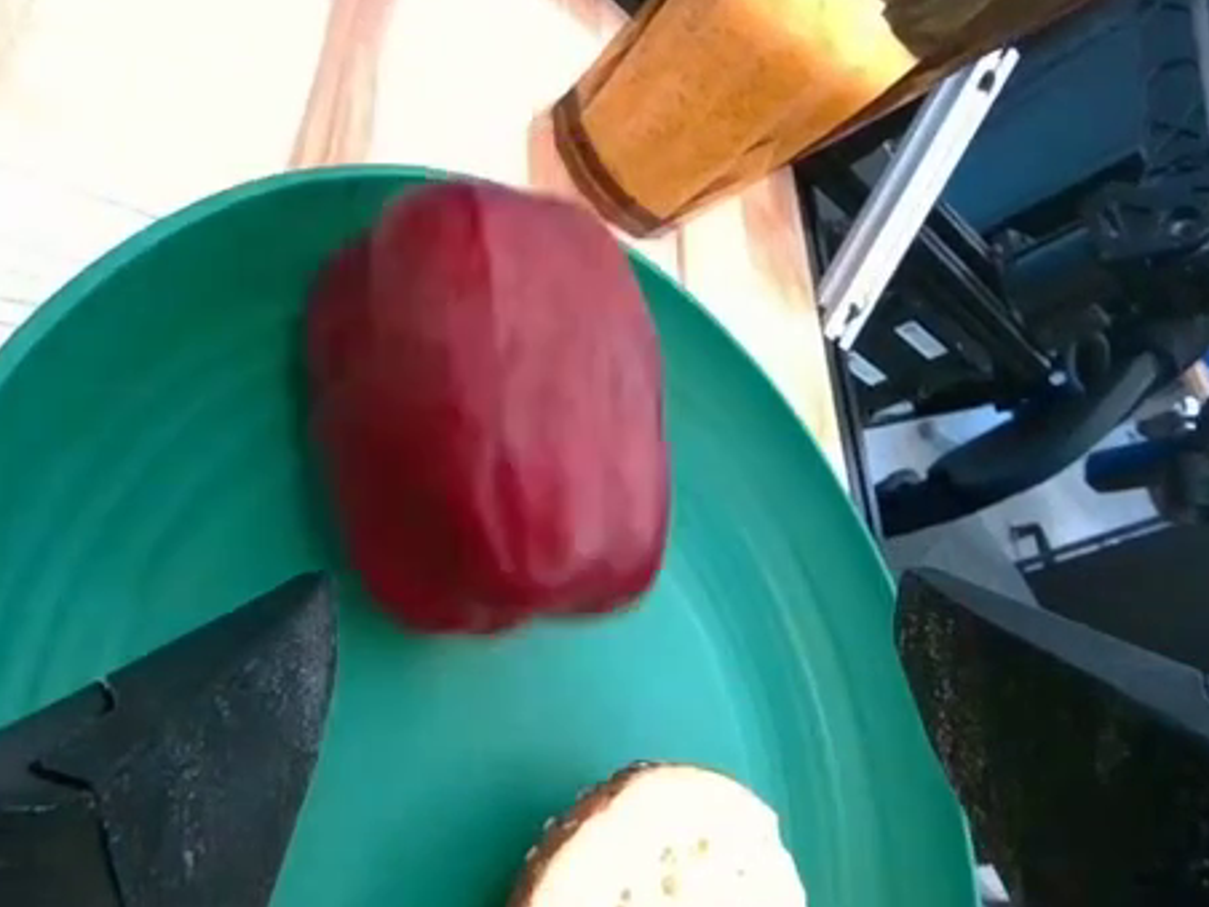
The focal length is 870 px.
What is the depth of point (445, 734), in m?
0.177
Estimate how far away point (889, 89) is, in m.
0.261
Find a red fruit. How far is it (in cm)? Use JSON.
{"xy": [490, 410], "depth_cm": 13.3}
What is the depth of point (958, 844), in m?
0.227
